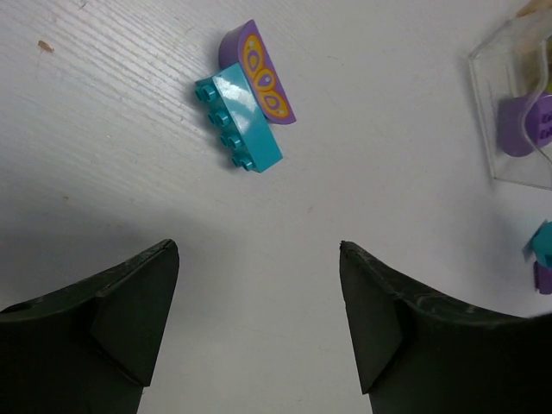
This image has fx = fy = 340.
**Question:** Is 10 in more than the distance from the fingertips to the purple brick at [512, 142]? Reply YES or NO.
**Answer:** NO

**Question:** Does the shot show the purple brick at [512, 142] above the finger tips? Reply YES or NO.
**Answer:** YES

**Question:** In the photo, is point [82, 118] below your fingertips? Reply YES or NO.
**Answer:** NO

